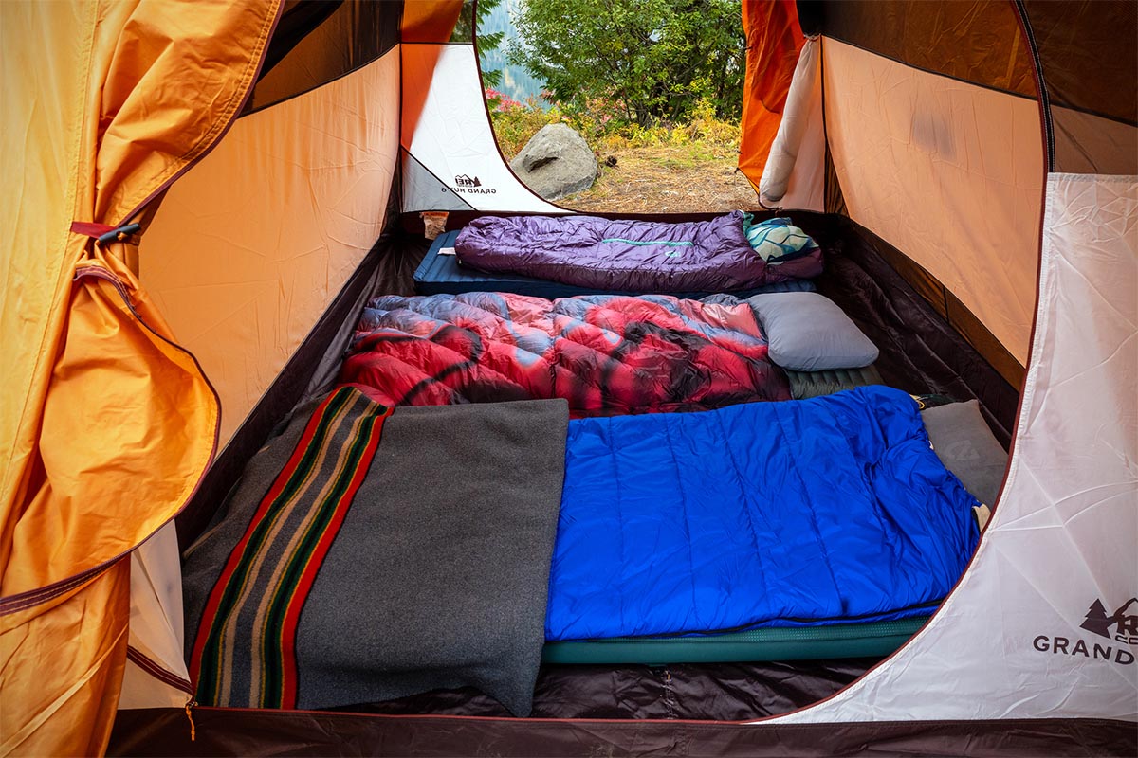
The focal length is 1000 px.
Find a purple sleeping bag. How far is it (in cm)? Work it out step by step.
Position in the image: (625, 251)
Opposite edges: (454, 244), (819, 265)
Apparent size = √((819 − 454)² + (265 − 244)²) = 366 px
True size ≈ 163.1 cm
Distance from the camera = focal length × true size ÷ apparent size = 1000 × 163.1 ÷ 366 = 445.6 cm
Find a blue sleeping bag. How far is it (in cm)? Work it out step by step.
Position in the image: (753, 519)
Opposite edges: (559, 540), (975, 499)
Apparent size = √((975 − 559)² + (540 − 499)²) = 418 px
True size ≈ 115.1 cm
Distance from the camera = focal length × true size ÷ apparent size = 1000 × 115.1 ÷ 418 = 275.4 cm
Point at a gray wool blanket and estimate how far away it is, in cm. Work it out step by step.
Position in the image: (381, 558)
Opposite edges: (187, 647), (562, 473)
Apparent size = √((562 − 187)² + (647 − 473)²) = 413 px
True size ≈ 108.0 cm
Distance from the camera = focal length × true size ÷ apparent size = 1000 × 108.0 ÷ 413 = 261.5 cm
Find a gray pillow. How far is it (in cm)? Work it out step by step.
Position in the image: (810, 332)
Opposite edges: (746, 300), (872, 360)
Apparent size = √((872 − 746)² + (360 − 300)²) = 140 px
True size ≈ 50.1 cm
Distance from the camera = focal length × true size ÷ apparent size = 1000 × 50.1 ÷ 140 = 357.9 cm
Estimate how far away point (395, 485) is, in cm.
288.3
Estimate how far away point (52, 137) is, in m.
2.15
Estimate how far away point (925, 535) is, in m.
2.67
